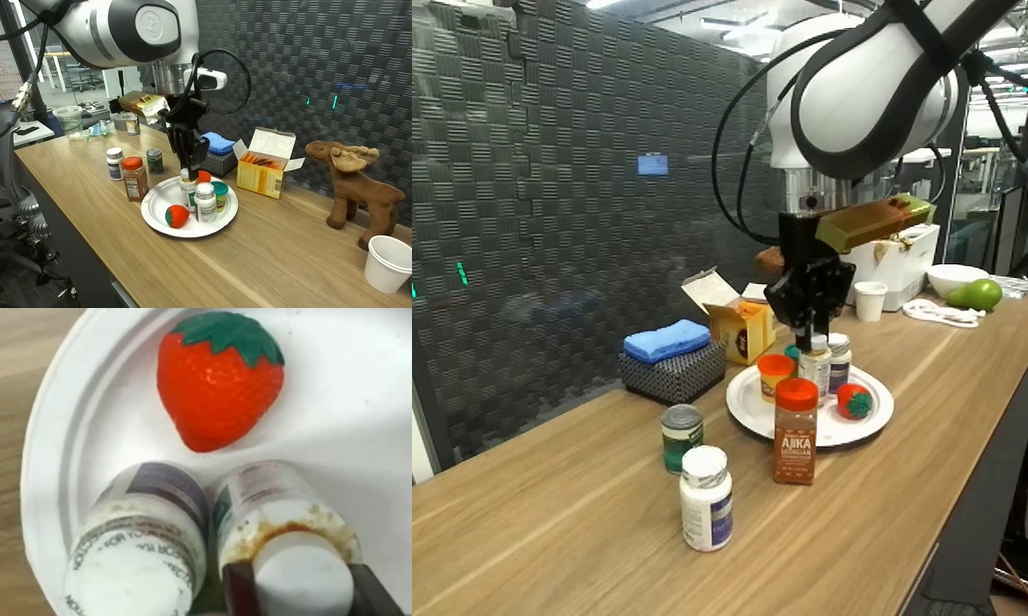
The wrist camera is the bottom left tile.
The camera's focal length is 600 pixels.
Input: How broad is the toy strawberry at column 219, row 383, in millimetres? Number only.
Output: 43
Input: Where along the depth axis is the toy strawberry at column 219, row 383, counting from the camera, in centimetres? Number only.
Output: 19.7
